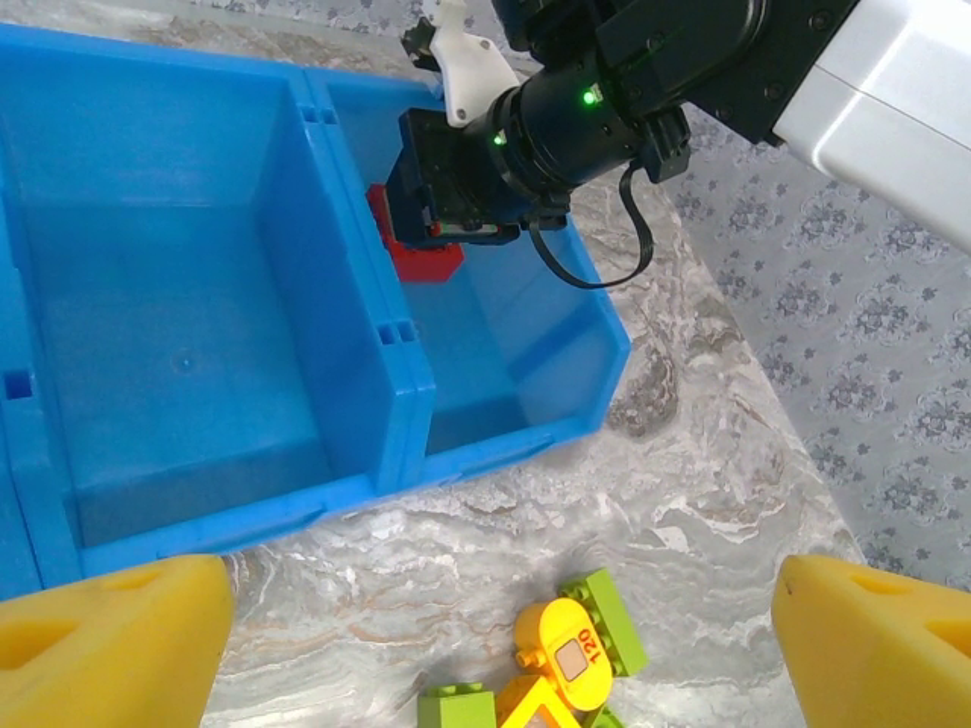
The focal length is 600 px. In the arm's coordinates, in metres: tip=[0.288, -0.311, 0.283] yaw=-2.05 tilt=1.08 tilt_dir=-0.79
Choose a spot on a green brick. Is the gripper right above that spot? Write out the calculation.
Green brick: pixel (615, 619)
Spot straight below the gripper: (237, 679)
Error right in the picture ≈ 0.213 m
Error up in the picture ≈ 0.039 m
Picture right, in the arm's axes = (cos(yaw), sin(yaw)) = (cos(-2.05), sin(-2.05)) = (-0.461, -0.887)
Picture up, in the arm's axes = (-sin(yaw), cos(yaw)) = (0.887, -0.461)
Move = error right × picture right + error up × picture up = 0.213 × (-0.461, -0.887) + 0.039 × (0.887, -0.461) = (-0.064, -0.207) m
Target = tip + move = (0.288, -0.311) + (-0.064, -0.207) = (0.224, -0.518) m
Distance to move = √((-0.064)² + (-0.207)²) = 0.217 m
Lined up (within 0.02 m)? 0.217 ≥ 0.02, so no
